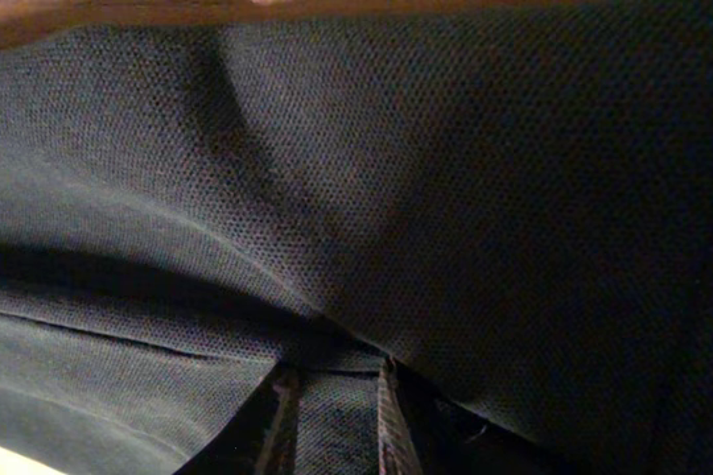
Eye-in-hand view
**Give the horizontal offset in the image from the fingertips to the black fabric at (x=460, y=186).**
Right by 0.7 inches

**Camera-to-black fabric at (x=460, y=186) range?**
2.6 inches

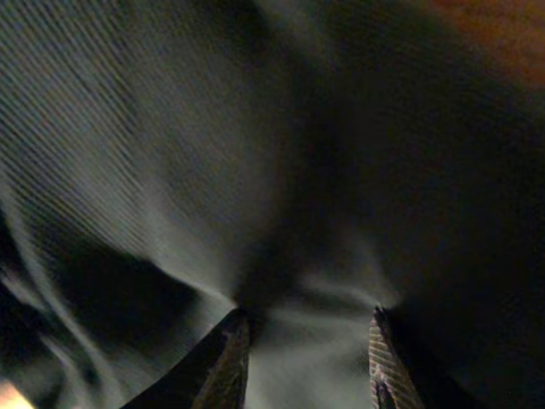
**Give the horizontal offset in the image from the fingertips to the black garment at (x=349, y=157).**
Right by 0.3 inches

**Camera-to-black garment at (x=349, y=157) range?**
3.1 inches

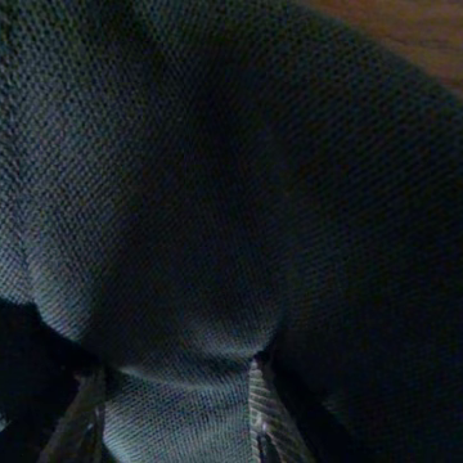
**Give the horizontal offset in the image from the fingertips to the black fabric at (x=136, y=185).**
Left by 0.3 inches

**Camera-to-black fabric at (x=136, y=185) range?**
2.8 inches

